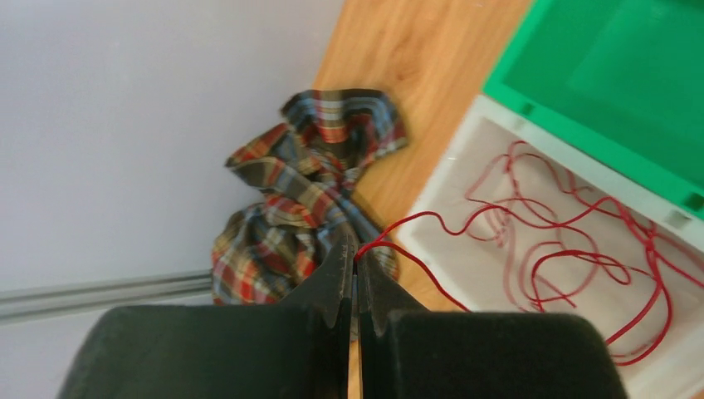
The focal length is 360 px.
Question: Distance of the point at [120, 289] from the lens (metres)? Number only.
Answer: 0.537

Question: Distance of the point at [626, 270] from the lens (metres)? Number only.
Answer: 0.231

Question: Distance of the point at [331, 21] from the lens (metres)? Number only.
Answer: 0.466

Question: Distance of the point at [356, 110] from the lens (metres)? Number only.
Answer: 0.396

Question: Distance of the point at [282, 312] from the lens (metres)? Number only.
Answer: 0.034

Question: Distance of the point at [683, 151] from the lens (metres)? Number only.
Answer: 0.210

